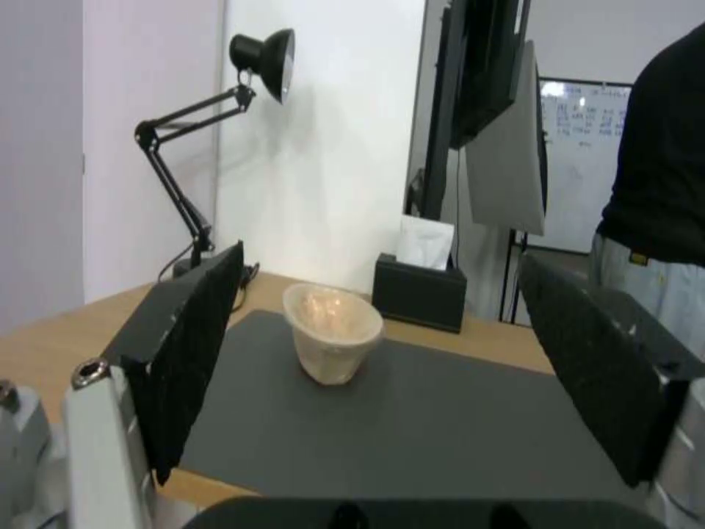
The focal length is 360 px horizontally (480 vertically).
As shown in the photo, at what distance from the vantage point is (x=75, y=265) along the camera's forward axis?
3.358ft

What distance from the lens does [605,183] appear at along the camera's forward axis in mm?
2479

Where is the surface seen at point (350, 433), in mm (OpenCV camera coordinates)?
(0, 144, 412)

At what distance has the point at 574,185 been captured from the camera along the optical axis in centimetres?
252.6

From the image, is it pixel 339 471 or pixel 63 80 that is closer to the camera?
pixel 339 471

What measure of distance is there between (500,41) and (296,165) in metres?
0.535

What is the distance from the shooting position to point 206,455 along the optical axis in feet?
1.159

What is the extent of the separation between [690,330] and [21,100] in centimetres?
191.8

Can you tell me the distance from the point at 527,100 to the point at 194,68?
55.20 inches

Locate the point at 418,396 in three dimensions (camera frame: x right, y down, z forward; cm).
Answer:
(9.5, 13.7, 50.3)

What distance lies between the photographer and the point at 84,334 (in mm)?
527

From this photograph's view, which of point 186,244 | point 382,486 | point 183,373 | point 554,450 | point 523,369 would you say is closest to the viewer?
point 183,373

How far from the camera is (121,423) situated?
0.067 m

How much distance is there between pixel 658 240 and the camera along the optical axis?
113.4cm

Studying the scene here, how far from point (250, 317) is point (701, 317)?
135.9cm

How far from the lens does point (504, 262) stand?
2.889 metres

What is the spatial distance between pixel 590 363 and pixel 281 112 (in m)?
0.939

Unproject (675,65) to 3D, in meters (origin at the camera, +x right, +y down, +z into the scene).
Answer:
(1.029, -0.477, 1.124)

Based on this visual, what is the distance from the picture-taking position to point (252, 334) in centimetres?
60.3

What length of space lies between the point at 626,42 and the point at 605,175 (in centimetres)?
71.6

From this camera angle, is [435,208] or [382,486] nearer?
[382,486]

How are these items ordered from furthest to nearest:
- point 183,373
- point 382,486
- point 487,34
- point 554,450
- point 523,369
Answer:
point 487,34
point 523,369
point 554,450
point 382,486
point 183,373

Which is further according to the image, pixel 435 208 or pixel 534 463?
pixel 435 208
